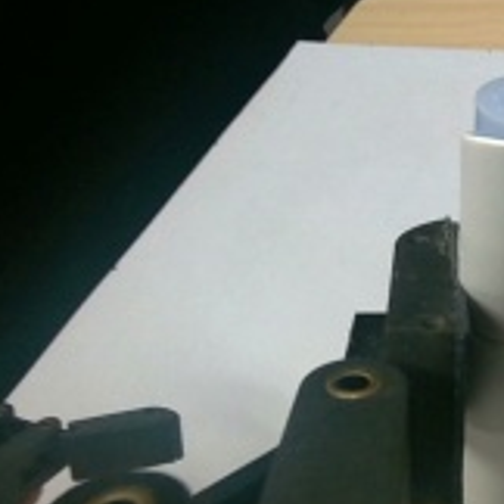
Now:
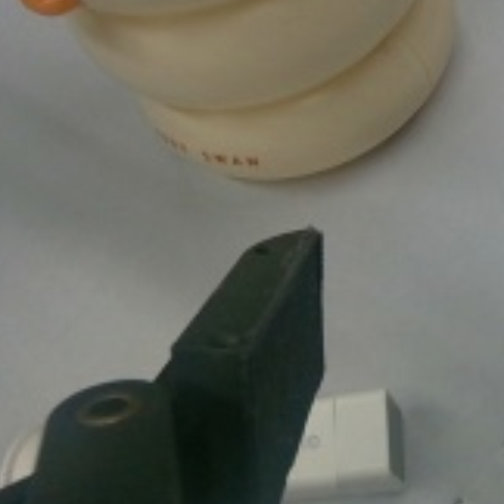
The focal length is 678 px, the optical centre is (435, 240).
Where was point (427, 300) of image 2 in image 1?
out of view
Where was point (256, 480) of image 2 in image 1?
on the gripper
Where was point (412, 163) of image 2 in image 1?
out of view
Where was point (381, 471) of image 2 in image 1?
out of view
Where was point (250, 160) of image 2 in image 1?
out of view
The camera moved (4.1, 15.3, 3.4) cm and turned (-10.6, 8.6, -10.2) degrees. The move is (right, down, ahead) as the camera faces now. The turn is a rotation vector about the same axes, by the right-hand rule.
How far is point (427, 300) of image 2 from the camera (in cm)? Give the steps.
Match in image 1: out of view, so can't triangulate
Depth ≈ 17.7 cm
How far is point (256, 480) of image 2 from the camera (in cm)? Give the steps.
Match in image 1: it moves with the camera, so can't triangulate
Depth ≈ 7.2 cm
